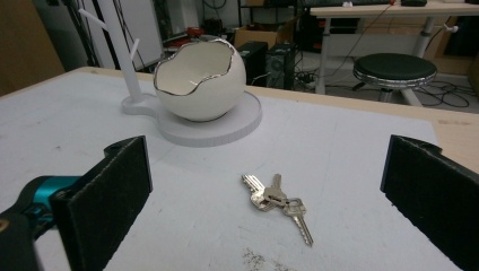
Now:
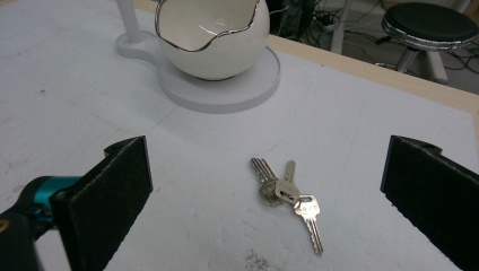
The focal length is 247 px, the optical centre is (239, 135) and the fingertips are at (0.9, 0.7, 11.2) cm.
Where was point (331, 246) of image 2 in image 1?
[320, 237]
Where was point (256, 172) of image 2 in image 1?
[247, 186]
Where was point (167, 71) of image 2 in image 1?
[165, 119]
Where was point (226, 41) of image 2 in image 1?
[210, 84]
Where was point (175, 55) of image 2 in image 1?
[171, 102]
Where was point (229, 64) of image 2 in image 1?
[216, 104]
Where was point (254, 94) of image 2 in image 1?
[240, 126]
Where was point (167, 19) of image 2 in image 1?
[163, 78]
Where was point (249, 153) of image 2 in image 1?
[239, 172]
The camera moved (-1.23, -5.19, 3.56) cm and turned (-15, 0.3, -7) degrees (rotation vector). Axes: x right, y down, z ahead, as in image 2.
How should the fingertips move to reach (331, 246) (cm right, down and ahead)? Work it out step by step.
In image 1: (320, 237)
Lens distortion: small
Without the rotation = (320, 237) rotated by (15, -0.3, 7) degrees = (304, 175)
Parallax in y = 175 − 246 = -71 px
Pixels from centre = 175 − 135 = 40 px
Depth = (focal length × move down − pixels from centre × move ahead) ÷ parallax = (247 × (-5.19) − 40 × 3.56) ÷ (-71) = (-1281.93 − 142.4) ÷ (-71) = -1424.33 ÷ (-71) = 20.1 cm
Right of the camera ≈ 7.6 cm
Down from the camera ≈ 9.1 cm
Offset = (right, down, depth) − fingertips = (7.6, 9.1, 20.1) − (0.9, 0.7, 11.2) = (6.7, 8.4, 8.9) cm
Between the fingers? no
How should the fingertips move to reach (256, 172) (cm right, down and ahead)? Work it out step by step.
In image 1: (247, 186)
Lens distortion: small
Without the rotation = (247, 186) rotated by (15, -0.3, 7) degrees = (243, 121)
Parallax in y = 121 − 172 = -51 px
Pixels from centre = 121 − 135 = -14 px
Depth = (focal length × move down − pixels from centre × move ahead) ÷ parallax = (247 × (-5.19) − (-14) × 3.56) ÷ (-51) = (-1281.93 − (-49.84)) ÷ (-51) = -1232.09 ÷ (-51) = 24.2 cm
Right of the camera = (x − centre x) × depth ÷ focal length = (256 − 239) × 24.2 ÷ 247 = 1.7 cm
Down from the camera = (y − centre y) × depth ÷ focal length = (172 − 135) × 24.2 ÷ 247 = 3.6 cm
Offset = (right, down, depth) − fingertips = (1.7, 3.6, 24.2) − (0.9, 0.7, 11.2) = (0.8, 2.9, 13.0) cm
Between the fingers? no
